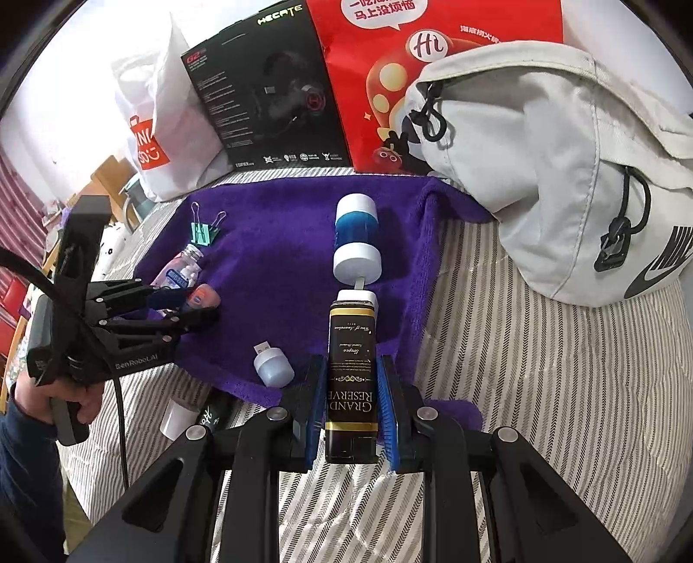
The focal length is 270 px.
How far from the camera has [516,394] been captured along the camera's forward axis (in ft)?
0.477

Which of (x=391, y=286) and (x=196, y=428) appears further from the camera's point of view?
(x=391, y=286)

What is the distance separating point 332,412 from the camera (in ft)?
0.349

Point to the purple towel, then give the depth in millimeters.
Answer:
[282,243], 257 millimeters

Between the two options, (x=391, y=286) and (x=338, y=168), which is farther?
(x=338, y=168)

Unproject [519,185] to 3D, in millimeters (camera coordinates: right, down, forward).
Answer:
(108, -70, 137)

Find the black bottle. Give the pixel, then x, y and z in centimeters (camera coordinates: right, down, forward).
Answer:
(350, 381), at (-0.1, 3.8, 11.2)

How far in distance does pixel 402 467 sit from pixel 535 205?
173 mm

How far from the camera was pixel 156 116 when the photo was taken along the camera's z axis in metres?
0.237

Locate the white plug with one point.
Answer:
(360, 297)

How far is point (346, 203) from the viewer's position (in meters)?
0.217

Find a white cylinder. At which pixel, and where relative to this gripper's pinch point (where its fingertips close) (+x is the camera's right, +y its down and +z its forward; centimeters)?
[179, 418], offset (-13.3, 5.8, 2.7)

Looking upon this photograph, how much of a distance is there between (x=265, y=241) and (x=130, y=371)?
0.184 metres

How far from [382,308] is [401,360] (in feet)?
0.188

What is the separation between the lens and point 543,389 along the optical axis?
0.462 feet

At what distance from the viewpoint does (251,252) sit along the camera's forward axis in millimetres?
260

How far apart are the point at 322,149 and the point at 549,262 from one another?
0.943ft

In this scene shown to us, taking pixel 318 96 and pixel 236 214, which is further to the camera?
pixel 236 214

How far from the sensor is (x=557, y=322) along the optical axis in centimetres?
16.3

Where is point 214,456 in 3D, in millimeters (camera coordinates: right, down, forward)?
(-41, 49, 62)

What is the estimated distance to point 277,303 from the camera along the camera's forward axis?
0.219 meters
